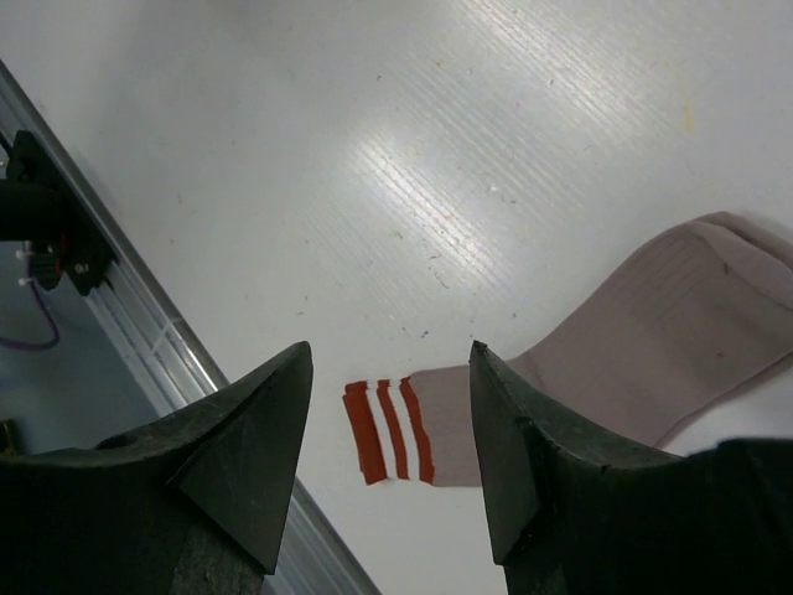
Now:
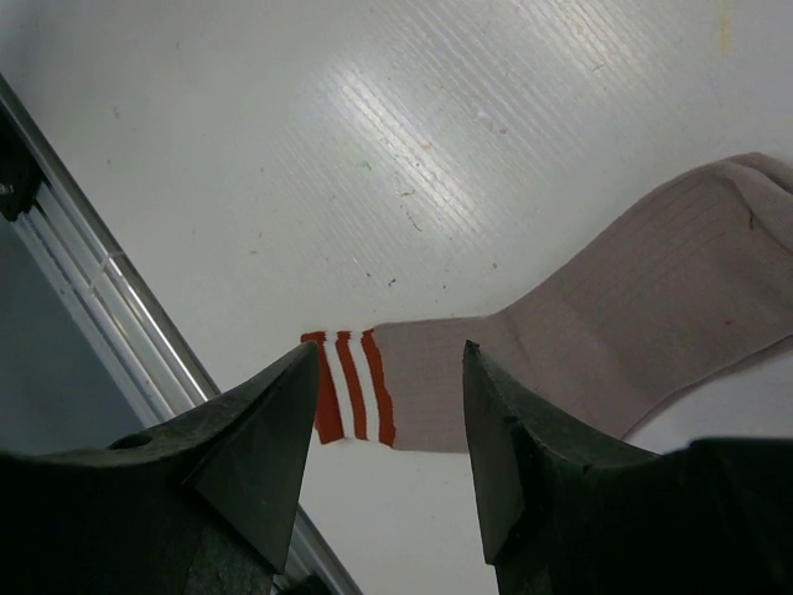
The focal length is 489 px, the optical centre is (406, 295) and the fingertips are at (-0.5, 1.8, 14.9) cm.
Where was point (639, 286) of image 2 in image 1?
[640, 327]
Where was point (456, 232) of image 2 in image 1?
[479, 287]
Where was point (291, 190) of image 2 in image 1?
[333, 258]
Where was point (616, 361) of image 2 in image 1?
[627, 393]
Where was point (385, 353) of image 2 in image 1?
[422, 398]
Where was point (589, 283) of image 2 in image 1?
[596, 326]
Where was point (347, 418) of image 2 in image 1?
[389, 459]
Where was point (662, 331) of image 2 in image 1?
[664, 365]
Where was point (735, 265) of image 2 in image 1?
[717, 305]
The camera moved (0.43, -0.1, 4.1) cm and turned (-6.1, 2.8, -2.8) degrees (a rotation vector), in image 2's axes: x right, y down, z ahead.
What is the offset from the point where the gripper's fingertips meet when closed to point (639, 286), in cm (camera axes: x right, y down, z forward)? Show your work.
In image 1: (640, 327)
Lens distortion: small
Without the rotation = (640, 327) rotated by (6.1, -2.8, 2.8) degrees = (610, 285)
Disparity in x = 610 − 639 = -29 px
Pixels from centre = 610 − 406 = 204 px
Depth = (focal length × move right − pixels from centre × move ahead) ÷ disparity = (489 × 0.43 − 204 × 4.1) ÷ (-29) = (210.27 − 836.4) ÷ (-29) = -626.13 ÷ (-29) = 21.6 cm
Right of the camera = (x − centre x) × depth ÷ focal length = (639 − 406) × 21.6 ÷ 489 = 10.3 cm
Down from the camera = (y − centre y) × depth ÷ focal length = (286 − 295) × 21.6 ÷ 489 = -0.4 cm
From the fingertips = (right, down, depth) − fingertips = (10.3, -0.4, 21.6) − (-0.5, 1.8, 14.9) = (10.8, -2.2, 6.7) cm
If I closed now, would that point be between the fingertips? no
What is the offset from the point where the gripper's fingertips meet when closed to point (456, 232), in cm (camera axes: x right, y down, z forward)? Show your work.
In image 1: (479, 287)
Lens distortion: small
Without the rotation = (479, 287) rotated by (6.1, -2.8, 2.8) degrees = (457, 238)
Disparity in y = 238 − 232 = 6 px, too small to triangulate
Depth ≈ 26.3 cm
Right of the camera = (x − centre x) × depth ÷ focal length = (456 − 406) × 26.3 ÷ 489 = 2.7 cm
Down from the camera = (y − centre y) × depth ÷ focal length = (232 − 295) × 26.3 ÷ 489 = -3.4 cm
From the fingertips = (right, down, depth) − fingertips = (2.7, -3.4, 26.3) − (-0.5, 1.8, 14.9) = (3.2, -5.2, 11.4) cm
If I closed now, would that point be between the fingertips? no
